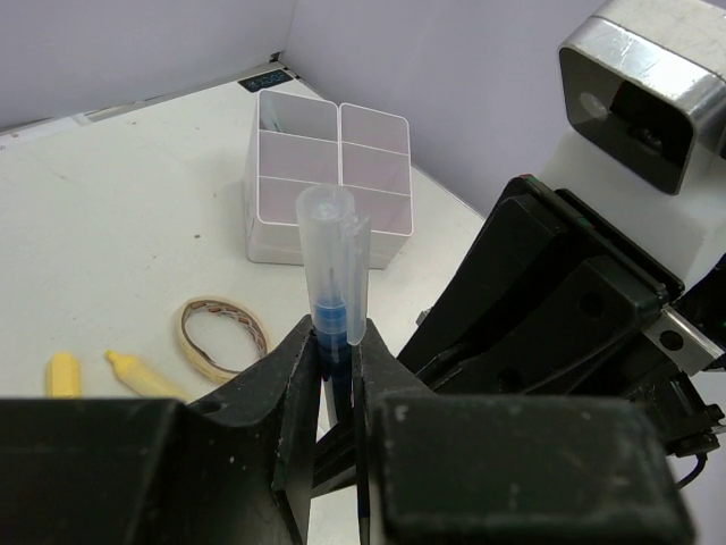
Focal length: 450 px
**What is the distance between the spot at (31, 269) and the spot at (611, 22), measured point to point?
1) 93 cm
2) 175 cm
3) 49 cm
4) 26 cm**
3)

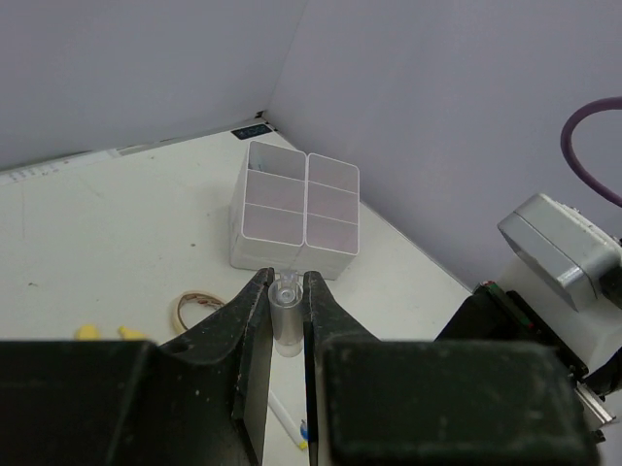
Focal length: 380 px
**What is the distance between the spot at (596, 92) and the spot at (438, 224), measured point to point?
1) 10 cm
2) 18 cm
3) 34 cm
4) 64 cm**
3)

